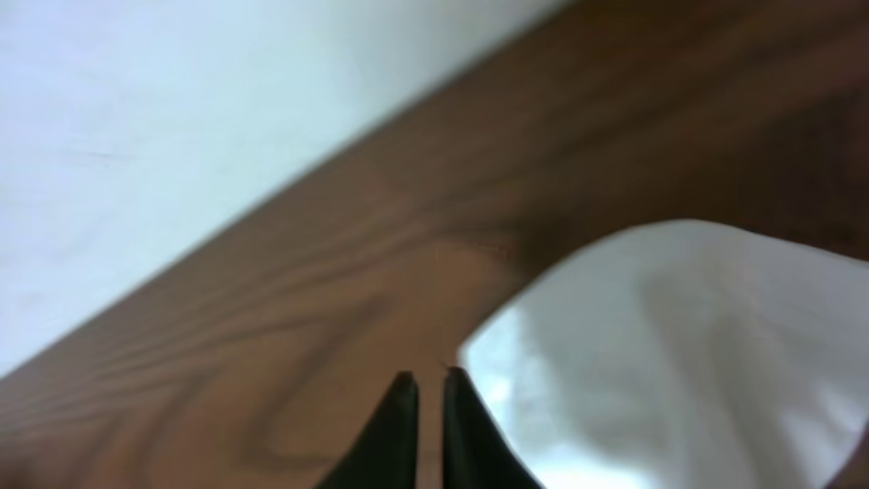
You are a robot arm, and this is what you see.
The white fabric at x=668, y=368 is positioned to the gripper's right.
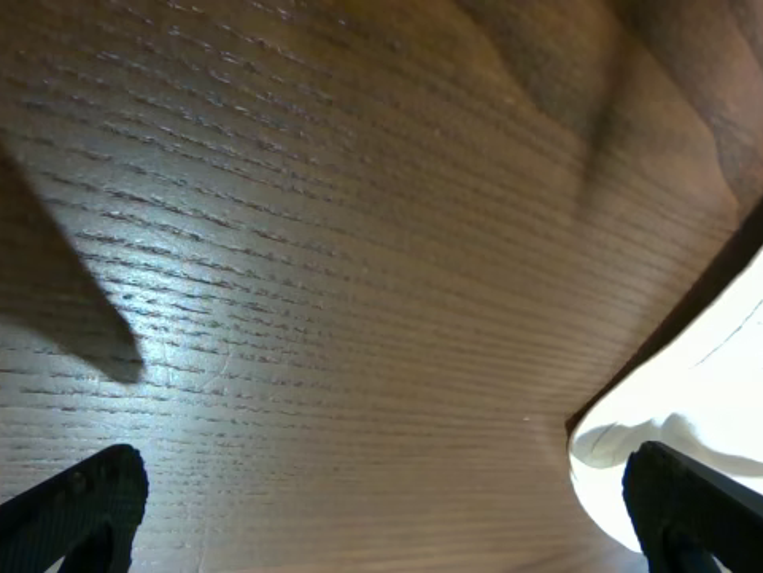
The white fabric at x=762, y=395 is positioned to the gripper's right.
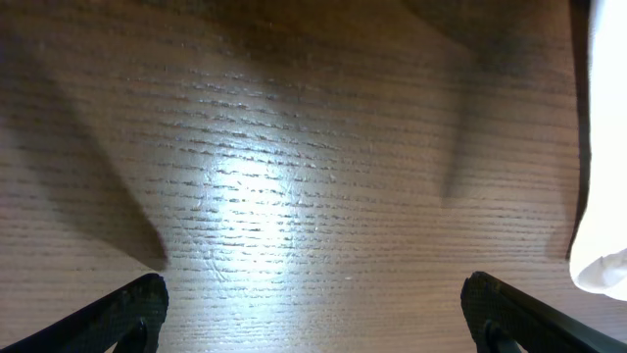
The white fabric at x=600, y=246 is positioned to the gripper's right.
